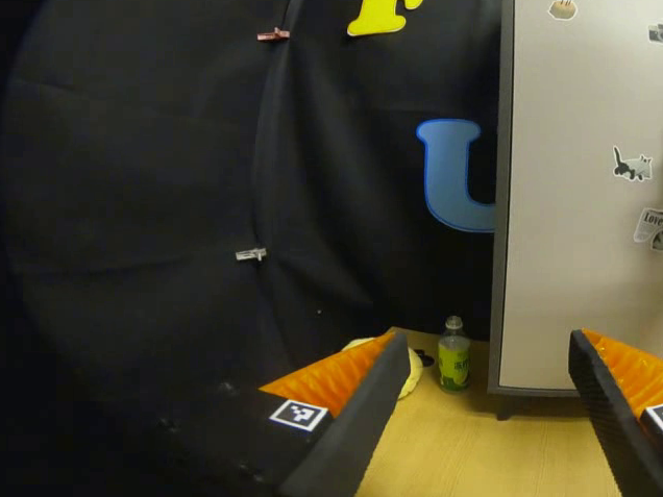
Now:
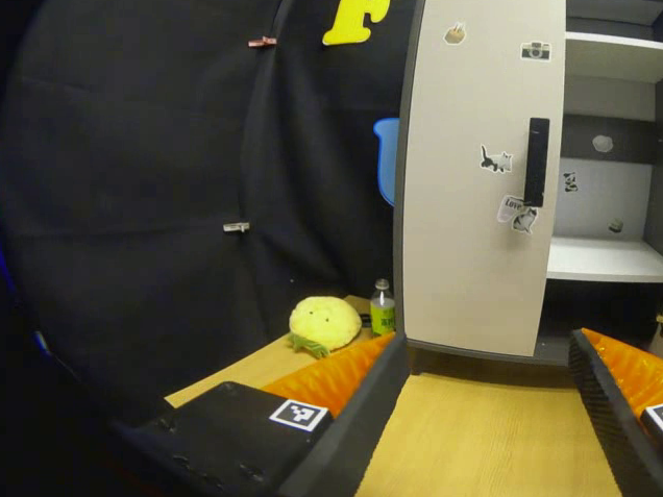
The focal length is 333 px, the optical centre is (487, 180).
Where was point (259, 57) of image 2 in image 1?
[269, 52]
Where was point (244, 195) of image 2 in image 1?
[258, 215]
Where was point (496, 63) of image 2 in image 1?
[619, 44]
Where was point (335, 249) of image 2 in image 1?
[369, 274]
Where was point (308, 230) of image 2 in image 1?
[337, 255]
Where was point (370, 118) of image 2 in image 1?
[412, 120]
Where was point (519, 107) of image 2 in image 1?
[652, 98]
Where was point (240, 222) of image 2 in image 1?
[255, 248]
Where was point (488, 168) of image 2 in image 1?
[621, 174]
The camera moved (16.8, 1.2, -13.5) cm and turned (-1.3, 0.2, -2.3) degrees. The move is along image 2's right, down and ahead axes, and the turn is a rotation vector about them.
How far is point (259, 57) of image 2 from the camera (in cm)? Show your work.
Same point in image 1: (269, 52)
Lens distortion: too large to triangulate
Estimated depth ~ 88.6 cm
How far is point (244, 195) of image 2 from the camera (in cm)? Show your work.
Same point in image 1: (258, 215)
Lens distortion: too large to triangulate
Estimated depth ~ 90.0 cm
